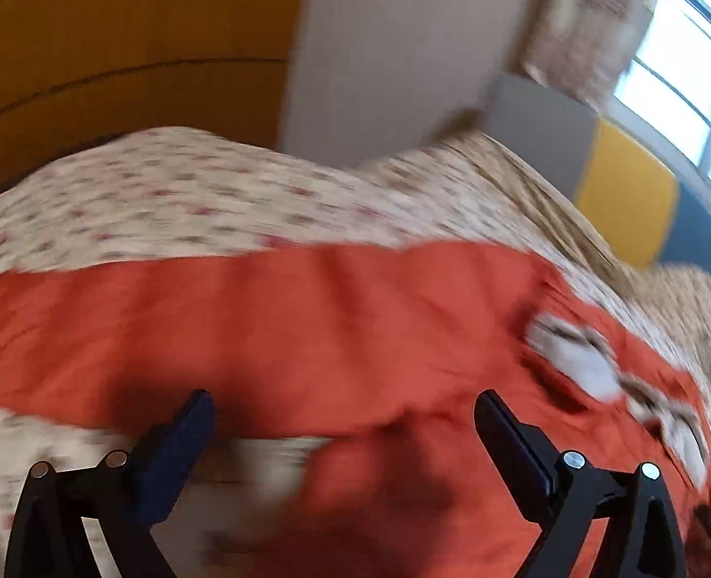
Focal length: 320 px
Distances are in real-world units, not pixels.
Distance (the point at [392, 228], the point at [318, 375]):
23.8 cm
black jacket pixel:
Not in frame
the point at [474, 110] z distance from camera:
110.1 cm
jacket pixel:
[268, 331]
